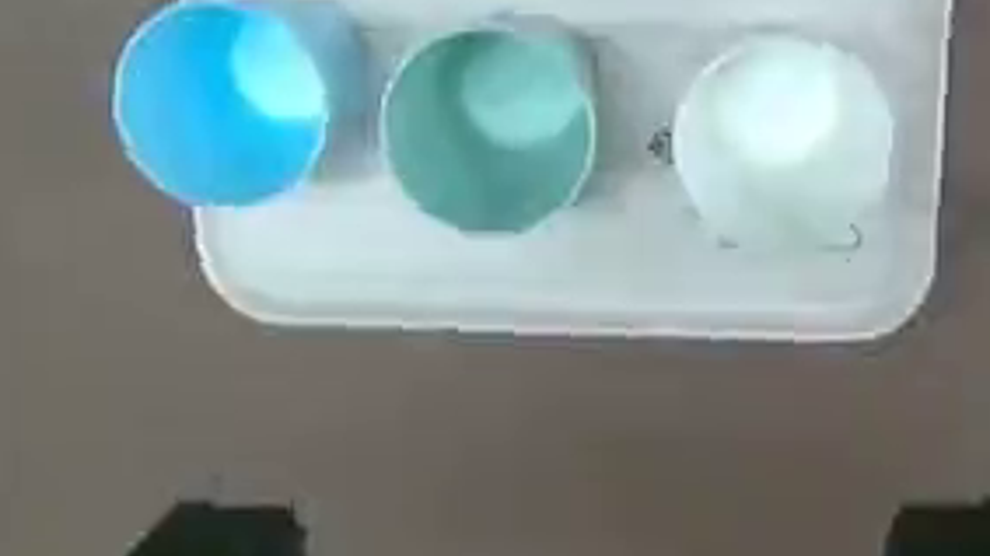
Which direction, right or left, in the image should the blue cup @ column 232, row 103 be carried to place it onto the green cup @ column 491, row 124? right
Nudge the white cup @ column 785, row 138 a little leftward in the picture: are the blue cup @ column 232, row 103 and the white cup @ column 785, row 138 then closer together or further apart? closer together
Does the right side of the frame lie nearer to the white cup @ column 785, row 138 than the left side does? yes
